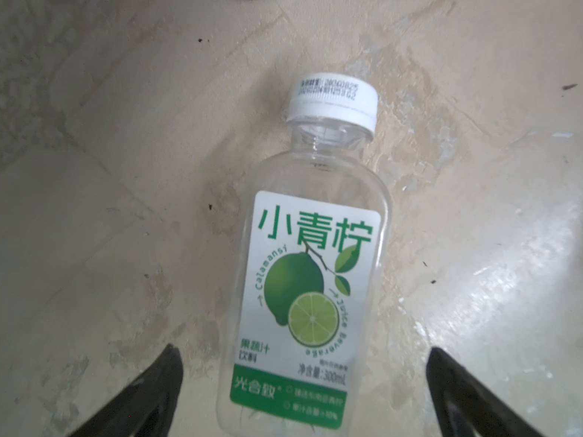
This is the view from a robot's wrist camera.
- length of the green lime label at pixel x=314, y=241: 0.091m
- grip width for the green lime label at pixel x=314, y=241: 0.052m
- lens-to-green lime label at pixel x=314, y=241 distance: 0.104m
- the lime-label bottle at pixel x=316, y=200–the green lime label at pixel x=314, y=241 distance: 0.016m
